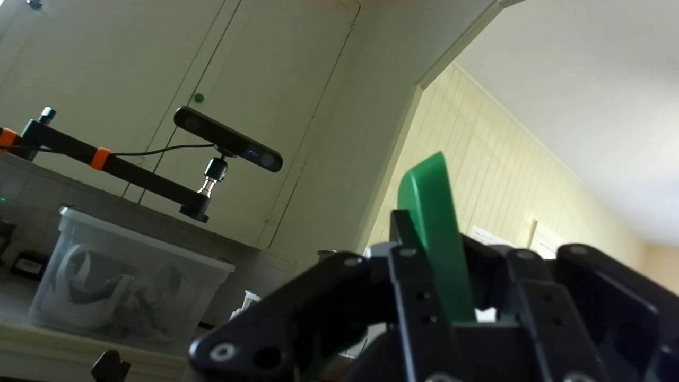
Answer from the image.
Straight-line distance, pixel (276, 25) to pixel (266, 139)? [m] 0.45
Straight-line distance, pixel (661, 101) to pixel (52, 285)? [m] 2.81
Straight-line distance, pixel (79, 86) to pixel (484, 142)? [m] 2.32
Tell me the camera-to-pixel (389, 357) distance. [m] 0.09
